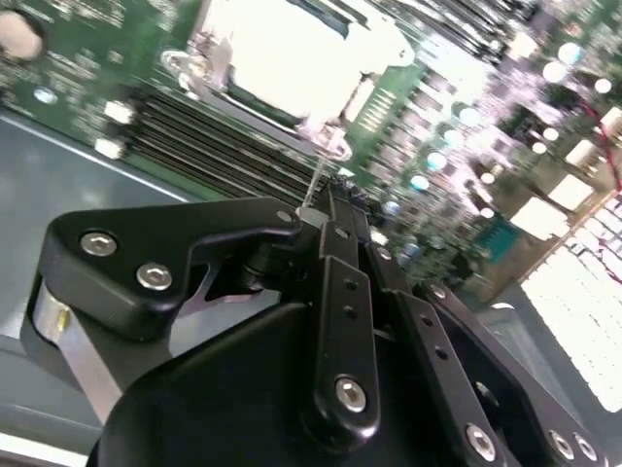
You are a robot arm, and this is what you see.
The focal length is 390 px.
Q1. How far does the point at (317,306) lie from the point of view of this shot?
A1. I'd say 0.083m.

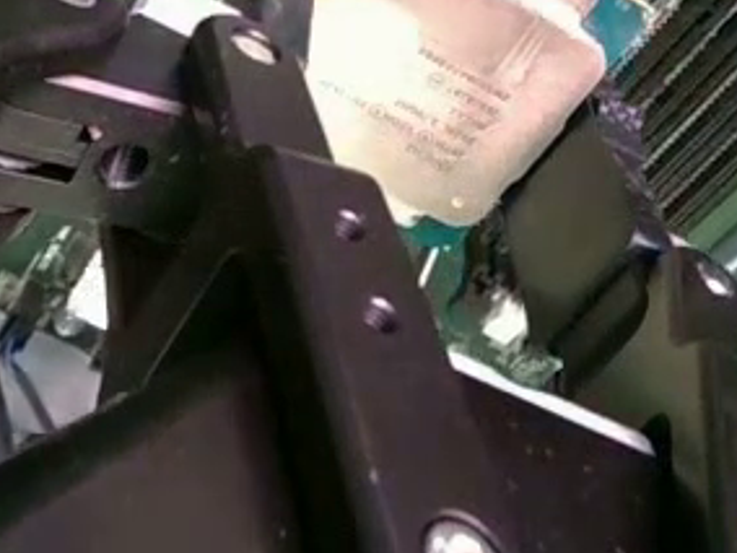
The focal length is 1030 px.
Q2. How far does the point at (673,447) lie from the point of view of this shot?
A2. I'd say 0.094m.

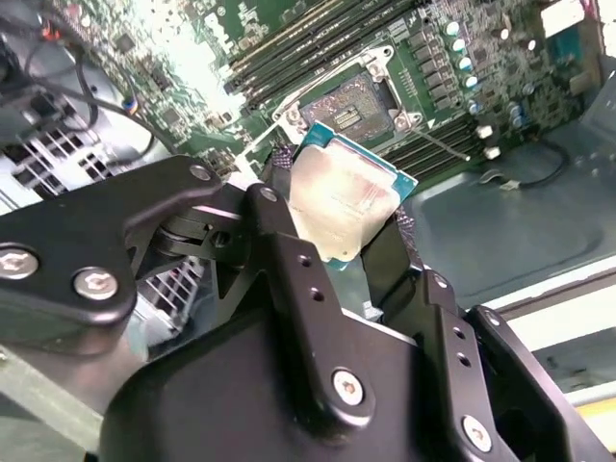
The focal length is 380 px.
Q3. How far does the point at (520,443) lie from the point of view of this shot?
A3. I'd say 0.087m.

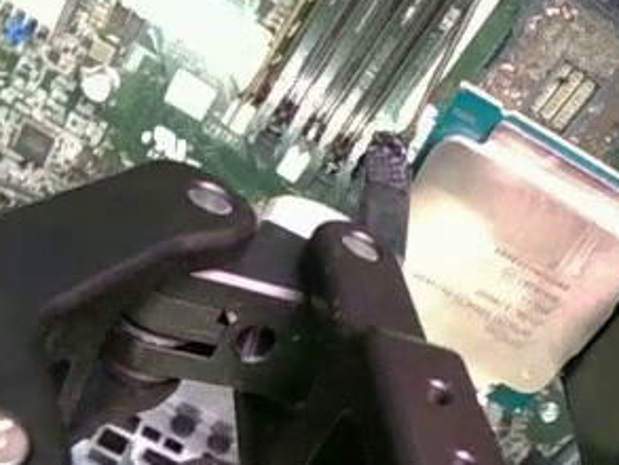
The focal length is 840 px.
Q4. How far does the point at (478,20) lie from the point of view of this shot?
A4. I'd say 0.248m.

